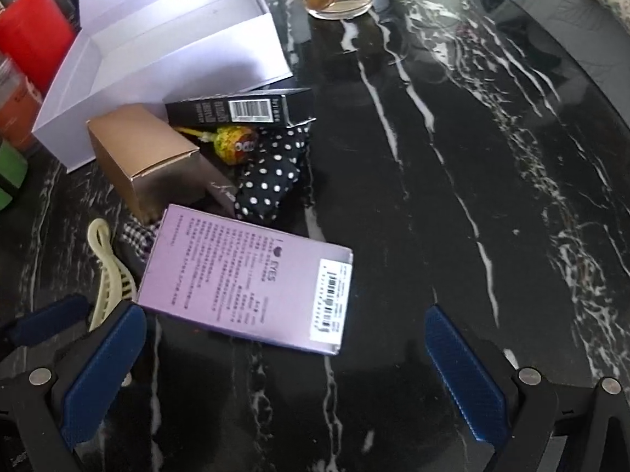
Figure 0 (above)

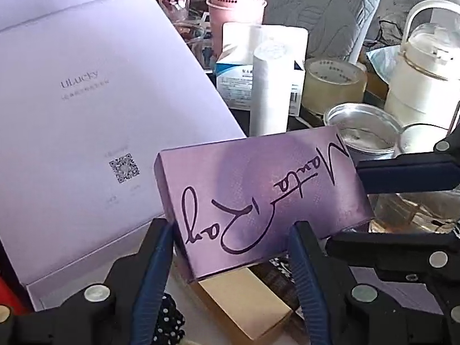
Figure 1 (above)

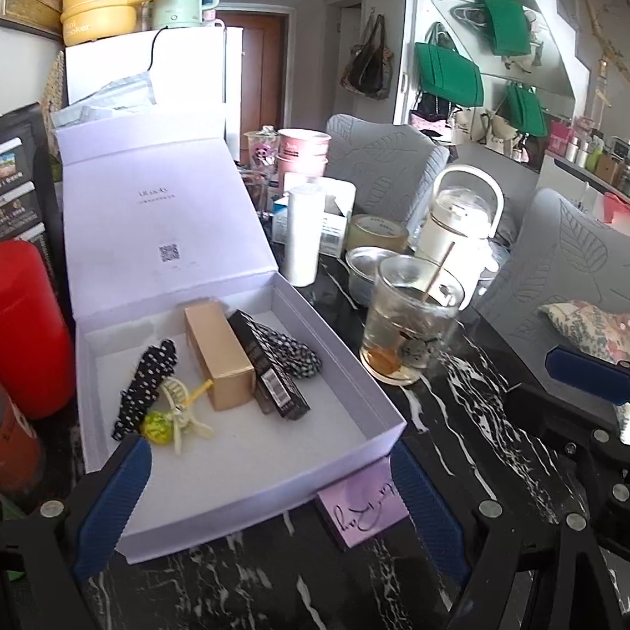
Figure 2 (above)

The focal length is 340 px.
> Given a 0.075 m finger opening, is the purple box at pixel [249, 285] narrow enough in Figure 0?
yes
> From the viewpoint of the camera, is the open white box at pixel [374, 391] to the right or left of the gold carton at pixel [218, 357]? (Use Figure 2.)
right
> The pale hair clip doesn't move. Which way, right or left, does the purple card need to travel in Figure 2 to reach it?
left
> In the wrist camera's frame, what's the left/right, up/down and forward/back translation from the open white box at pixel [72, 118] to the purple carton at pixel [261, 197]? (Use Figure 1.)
right: 0.137 m / down: 0.039 m / back: 0.126 m
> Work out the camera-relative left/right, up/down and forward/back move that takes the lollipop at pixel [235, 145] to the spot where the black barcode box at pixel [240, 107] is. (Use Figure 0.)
right: 0.005 m / up: 0.019 m / back: 0.016 m
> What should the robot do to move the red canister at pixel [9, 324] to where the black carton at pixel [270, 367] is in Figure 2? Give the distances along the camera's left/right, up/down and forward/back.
right: 0.200 m / down: 0.036 m / forward: 0.084 m
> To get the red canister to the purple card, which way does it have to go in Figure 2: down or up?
down
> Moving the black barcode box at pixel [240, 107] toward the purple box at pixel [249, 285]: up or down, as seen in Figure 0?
down
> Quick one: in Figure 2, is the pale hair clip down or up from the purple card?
up
